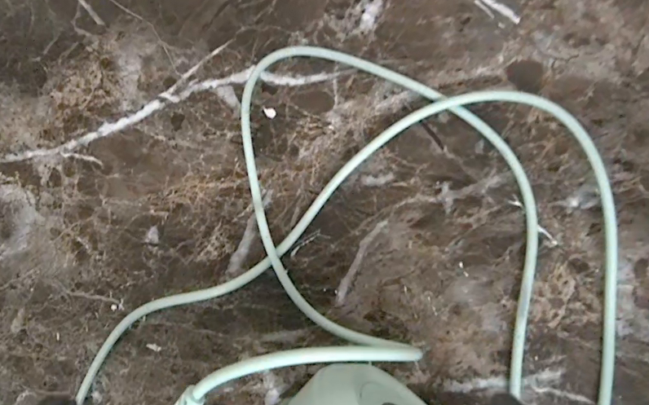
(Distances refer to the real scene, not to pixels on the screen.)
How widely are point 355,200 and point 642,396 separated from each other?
136mm

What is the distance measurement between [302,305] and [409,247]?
5.5cm

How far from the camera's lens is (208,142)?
0.28 m

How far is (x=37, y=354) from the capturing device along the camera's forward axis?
28.0cm

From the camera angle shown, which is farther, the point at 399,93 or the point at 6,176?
the point at 6,176

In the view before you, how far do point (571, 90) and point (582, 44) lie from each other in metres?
0.02

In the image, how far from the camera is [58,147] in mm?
286

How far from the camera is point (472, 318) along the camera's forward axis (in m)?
0.26

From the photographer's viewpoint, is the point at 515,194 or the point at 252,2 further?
the point at 252,2

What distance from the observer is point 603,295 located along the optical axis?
0.25 metres

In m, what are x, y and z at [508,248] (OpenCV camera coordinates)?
(0.080, 0.017, 0.255)

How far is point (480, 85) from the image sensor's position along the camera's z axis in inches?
10.23

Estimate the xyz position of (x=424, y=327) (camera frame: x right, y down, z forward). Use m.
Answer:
(0.043, 0.049, 0.257)

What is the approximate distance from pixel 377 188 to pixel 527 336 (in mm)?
85

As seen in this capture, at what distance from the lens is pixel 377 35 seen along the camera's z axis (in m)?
0.27

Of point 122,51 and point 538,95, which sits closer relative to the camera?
point 538,95

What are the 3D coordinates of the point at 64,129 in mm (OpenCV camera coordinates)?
(-143, -38, 286)

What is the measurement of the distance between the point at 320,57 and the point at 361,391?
14.6 cm

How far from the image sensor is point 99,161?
28.2cm

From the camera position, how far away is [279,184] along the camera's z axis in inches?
10.60

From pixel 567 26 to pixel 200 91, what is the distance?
0.590 feet
